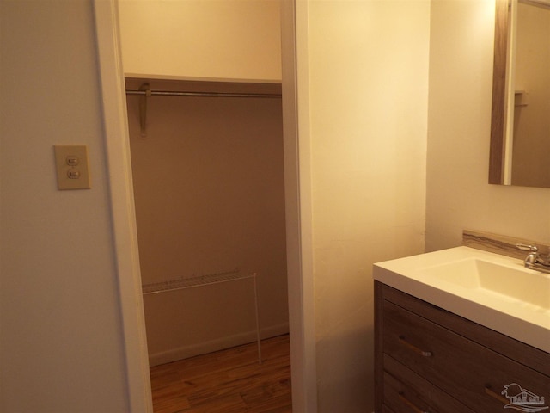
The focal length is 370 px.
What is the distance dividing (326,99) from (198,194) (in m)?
1.21

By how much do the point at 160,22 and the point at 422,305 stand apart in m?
1.94

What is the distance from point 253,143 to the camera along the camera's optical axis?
98.6 inches

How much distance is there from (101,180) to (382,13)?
1.31 metres

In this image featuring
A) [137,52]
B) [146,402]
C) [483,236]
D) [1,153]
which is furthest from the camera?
[137,52]

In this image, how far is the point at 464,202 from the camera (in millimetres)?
1572

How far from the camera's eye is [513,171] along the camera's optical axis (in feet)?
4.49

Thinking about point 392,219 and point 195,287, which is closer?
point 392,219

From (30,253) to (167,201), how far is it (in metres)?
1.30

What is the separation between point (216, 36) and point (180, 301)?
5.51 feet

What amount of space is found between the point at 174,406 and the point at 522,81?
2.21 metres

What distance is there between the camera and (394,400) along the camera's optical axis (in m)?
1.32

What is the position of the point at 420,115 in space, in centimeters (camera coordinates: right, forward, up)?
(68, 170, 42)

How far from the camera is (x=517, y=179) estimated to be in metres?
1.36

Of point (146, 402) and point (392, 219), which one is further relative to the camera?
point (392, 219)

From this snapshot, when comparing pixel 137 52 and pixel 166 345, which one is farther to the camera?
pixel 166 345

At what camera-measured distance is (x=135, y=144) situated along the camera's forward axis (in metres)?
2.19

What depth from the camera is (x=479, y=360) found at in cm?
100

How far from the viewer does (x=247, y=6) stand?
7.35 feet

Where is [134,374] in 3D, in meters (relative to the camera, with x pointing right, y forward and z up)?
(-0.44, 1.16, -0.53)

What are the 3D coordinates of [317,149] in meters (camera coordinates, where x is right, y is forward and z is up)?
(0.17, 1.48, 0.23)

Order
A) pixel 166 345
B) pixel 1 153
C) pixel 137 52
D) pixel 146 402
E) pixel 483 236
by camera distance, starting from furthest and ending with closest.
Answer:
pixel 166 345 > pixel 137 52 > pixel 483 236 > pixel 146 402 > pixel 1 153

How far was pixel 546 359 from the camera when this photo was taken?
0.84m
